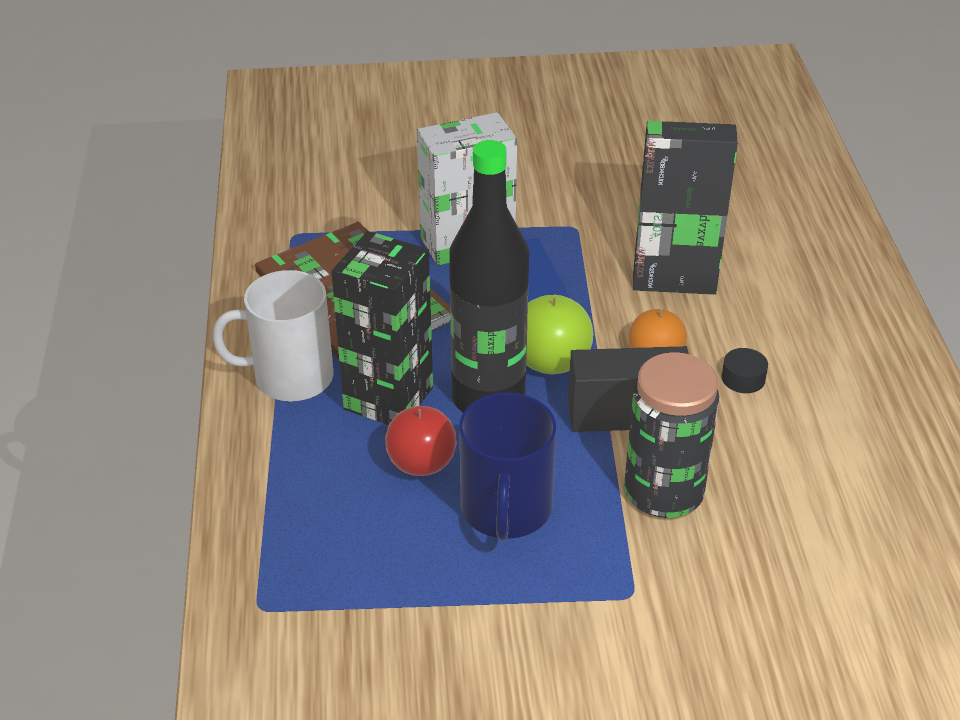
Say the depth of the box seen at (383, 326). In m, please. Roughly 1.34 metres.
how far away is the cap seen at (744, 370) from the camera in this shot
In m, please. Roughly 1.46 metres.
Estimate the distance that separates the box seen at (383, 326) and the cap seen at (744, 370). In m, please. Roughly 0.38 metres.
Depth reading at the mug seen at (284, 345) (m)? Roughly 1.41 metres.
Checking: how far is the point at (438, 393) from my camera right now (m)? Roughly 1.47 metres.
Camera distance of the jar seen at (671, 434) (m)? Roughly 1.26 metres.
Based on this photo, what's the distance between the point at (232, 398) and the jar seen at (671, 434) (m)? Roughly 0.47 metres.
